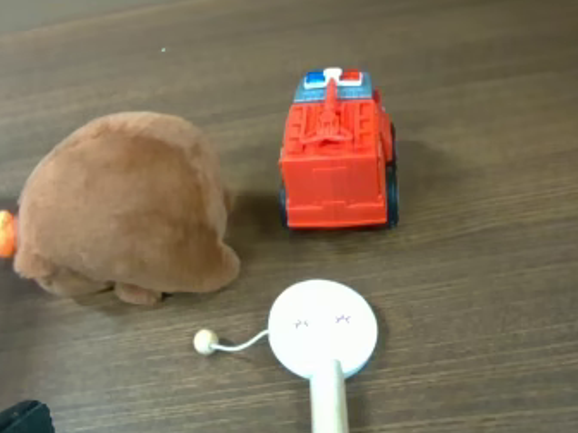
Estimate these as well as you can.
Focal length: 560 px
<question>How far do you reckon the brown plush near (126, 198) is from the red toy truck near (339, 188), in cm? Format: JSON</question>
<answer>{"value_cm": 9.9}</answer>
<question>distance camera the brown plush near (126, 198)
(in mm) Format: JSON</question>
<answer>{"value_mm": 254}</answer>
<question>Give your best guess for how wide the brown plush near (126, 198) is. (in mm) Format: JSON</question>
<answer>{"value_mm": 98}</answer>
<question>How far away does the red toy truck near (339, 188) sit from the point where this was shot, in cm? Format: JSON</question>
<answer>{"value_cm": 27.1}</answer>
